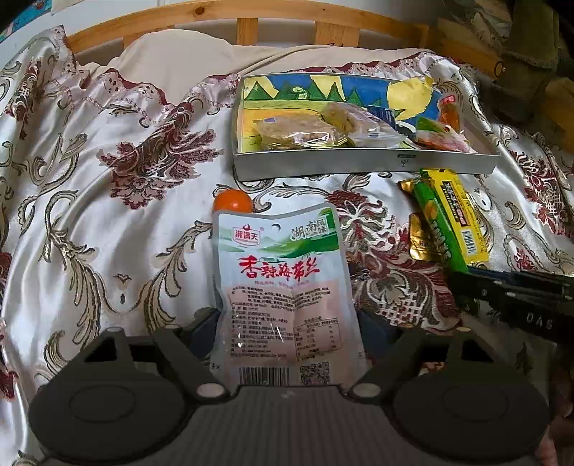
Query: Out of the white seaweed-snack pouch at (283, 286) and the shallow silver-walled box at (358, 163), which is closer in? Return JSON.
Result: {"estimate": "white seaweed-snack pouch"}
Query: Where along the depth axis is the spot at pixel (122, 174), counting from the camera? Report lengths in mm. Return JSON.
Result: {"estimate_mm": 213}
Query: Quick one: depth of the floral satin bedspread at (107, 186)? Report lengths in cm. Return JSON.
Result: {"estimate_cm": 20}
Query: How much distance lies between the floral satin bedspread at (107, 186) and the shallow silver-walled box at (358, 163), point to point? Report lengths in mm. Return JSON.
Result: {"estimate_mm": 251}
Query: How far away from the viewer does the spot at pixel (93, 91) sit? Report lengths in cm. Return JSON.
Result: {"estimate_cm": 27}
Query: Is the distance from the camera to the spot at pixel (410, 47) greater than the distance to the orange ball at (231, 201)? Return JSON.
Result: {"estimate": true}
